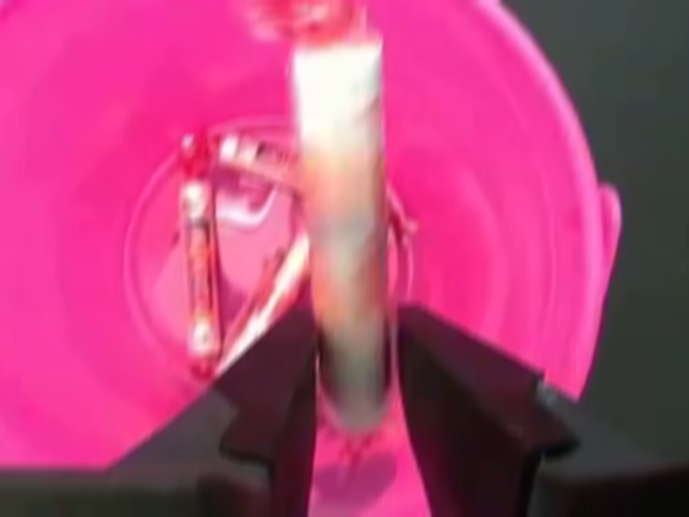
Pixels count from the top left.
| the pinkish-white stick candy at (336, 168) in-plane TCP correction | 0.4 cm left / 3.3 cm up |
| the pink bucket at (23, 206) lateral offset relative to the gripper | 7.9 cm left |
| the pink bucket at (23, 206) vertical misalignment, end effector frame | 0.7 cm up |
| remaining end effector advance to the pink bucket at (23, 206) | 5.4 cm |
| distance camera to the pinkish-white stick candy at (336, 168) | 9.1 cm |
